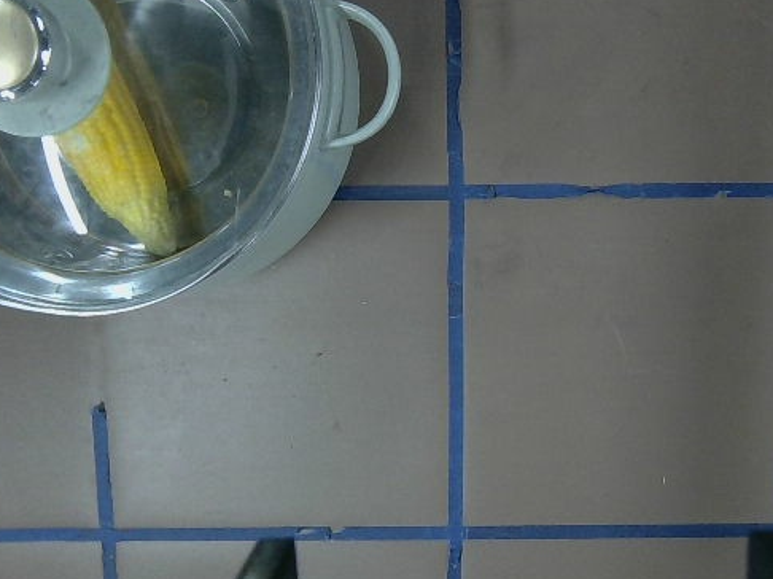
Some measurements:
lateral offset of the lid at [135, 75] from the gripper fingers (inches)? Left: 8.0 in.
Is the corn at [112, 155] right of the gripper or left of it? Left.
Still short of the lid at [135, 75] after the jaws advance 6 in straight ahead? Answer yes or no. Yes.
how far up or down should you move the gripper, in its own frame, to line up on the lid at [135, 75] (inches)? Up: 5.8 in.
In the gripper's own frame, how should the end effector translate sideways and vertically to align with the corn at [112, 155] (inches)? Left: 7.9 in; up: 3.9 in.
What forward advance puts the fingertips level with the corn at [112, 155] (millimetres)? Approx. 247 mm.
